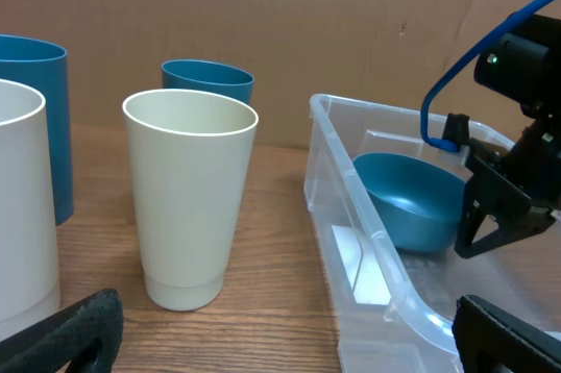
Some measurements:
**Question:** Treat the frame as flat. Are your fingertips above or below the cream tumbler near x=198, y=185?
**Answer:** below

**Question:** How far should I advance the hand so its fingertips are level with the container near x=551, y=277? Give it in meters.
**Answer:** 0.210 meters

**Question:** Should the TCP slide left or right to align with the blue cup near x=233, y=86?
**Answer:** left

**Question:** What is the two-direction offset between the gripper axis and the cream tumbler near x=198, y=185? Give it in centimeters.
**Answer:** 5.9 centimeters to the left, then 2.3 centimeters down

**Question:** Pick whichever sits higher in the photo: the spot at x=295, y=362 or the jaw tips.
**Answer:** the jaw tips

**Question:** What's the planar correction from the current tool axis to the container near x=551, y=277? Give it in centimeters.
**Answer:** 27.9 centimeters to the right, then 17.3 centimeters down

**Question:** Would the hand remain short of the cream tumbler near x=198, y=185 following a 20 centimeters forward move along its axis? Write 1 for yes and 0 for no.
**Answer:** 0

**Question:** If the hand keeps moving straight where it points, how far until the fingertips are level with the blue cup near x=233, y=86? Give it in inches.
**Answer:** 9.6 inches

